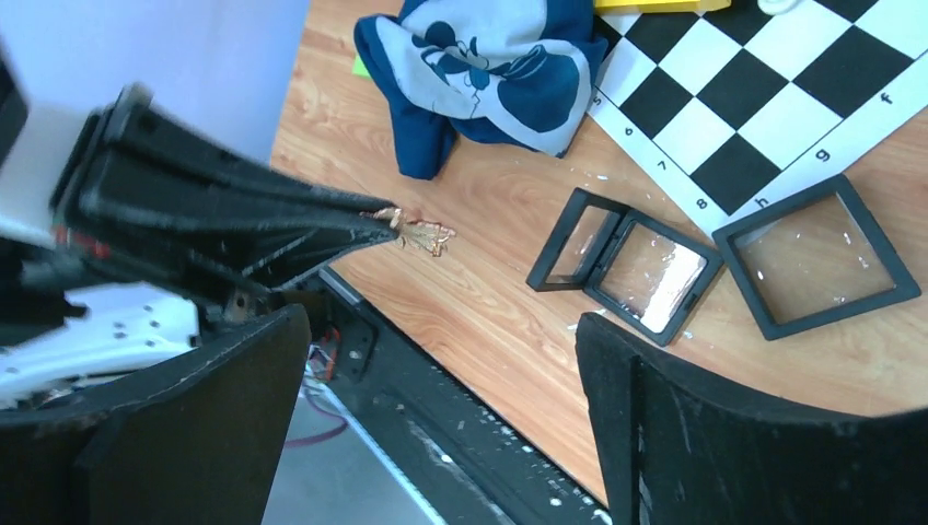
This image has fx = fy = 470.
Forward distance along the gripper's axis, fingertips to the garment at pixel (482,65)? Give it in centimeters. 26.9 centimeters
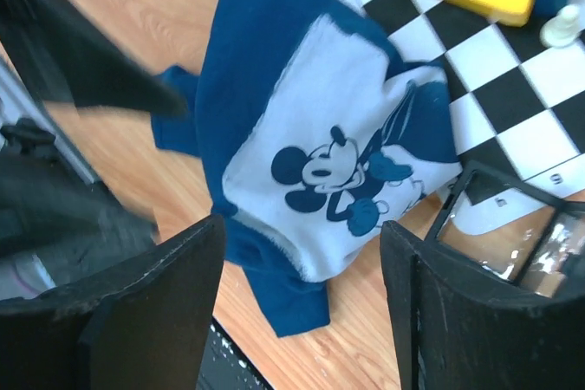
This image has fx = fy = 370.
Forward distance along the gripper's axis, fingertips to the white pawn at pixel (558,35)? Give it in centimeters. 15.0 centimeters
